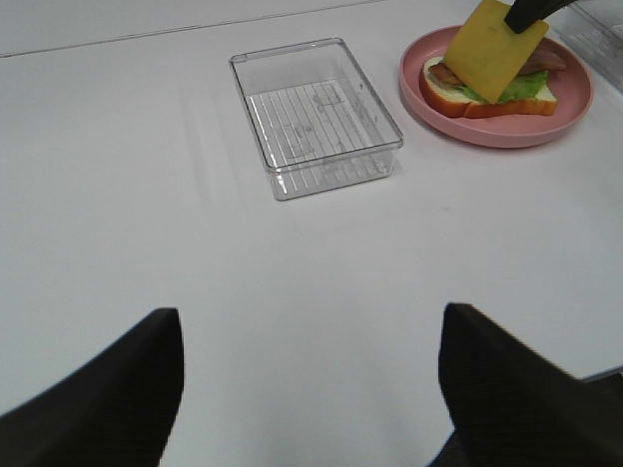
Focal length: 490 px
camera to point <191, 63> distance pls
24.2 inches
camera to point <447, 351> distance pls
4.5 inches
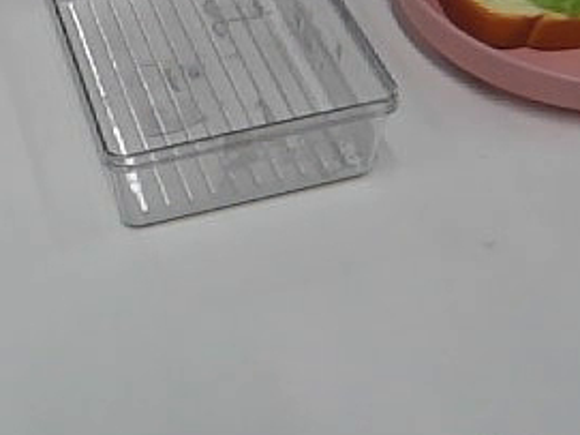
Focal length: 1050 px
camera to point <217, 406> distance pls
16.1 inches
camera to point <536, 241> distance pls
18.8 inches
